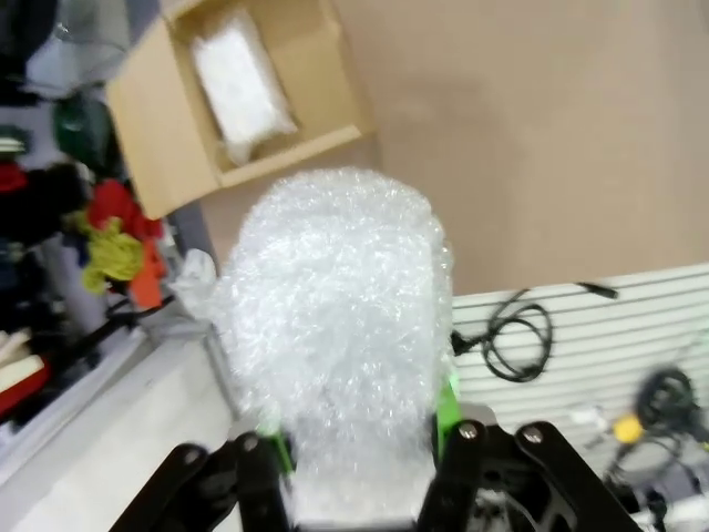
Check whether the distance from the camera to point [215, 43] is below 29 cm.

Nope.

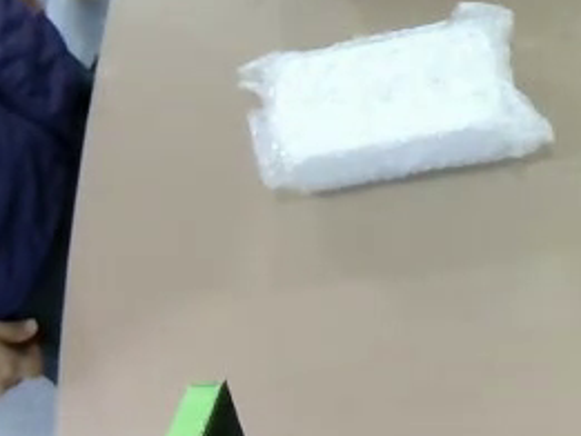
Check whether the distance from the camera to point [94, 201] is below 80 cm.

Yep.

